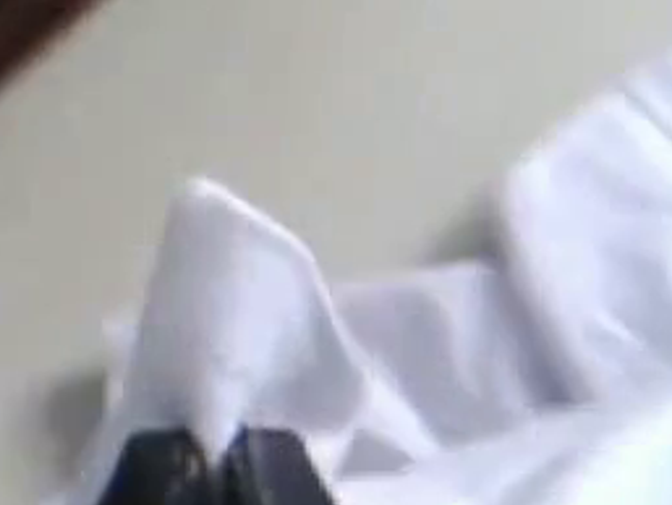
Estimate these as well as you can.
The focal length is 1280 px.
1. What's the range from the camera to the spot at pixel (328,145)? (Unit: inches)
Close to 15.6 inches.
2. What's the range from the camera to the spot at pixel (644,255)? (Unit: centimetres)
Maybe 37.4 centimetres.
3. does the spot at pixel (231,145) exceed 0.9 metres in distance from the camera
no
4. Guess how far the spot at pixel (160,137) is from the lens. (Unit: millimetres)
399 millimetres.
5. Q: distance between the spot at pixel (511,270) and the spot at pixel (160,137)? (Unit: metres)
Around 0.114 metres.
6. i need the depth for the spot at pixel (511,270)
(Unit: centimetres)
38.2 centimetres, roughly.
